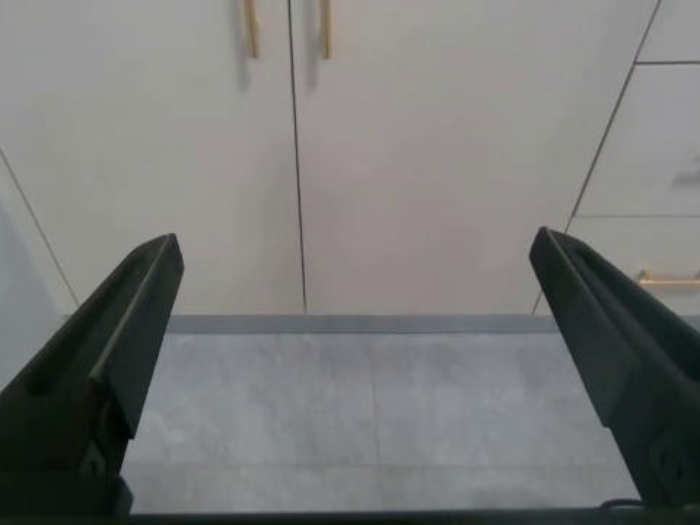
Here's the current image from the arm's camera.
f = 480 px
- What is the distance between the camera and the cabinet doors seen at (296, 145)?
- 62.5 cm
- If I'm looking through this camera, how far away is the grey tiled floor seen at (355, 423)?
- 83.5 cm
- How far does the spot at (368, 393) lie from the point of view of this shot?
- 88.4 cm
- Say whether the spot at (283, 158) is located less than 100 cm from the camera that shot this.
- yep
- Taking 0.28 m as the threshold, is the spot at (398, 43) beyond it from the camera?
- yep
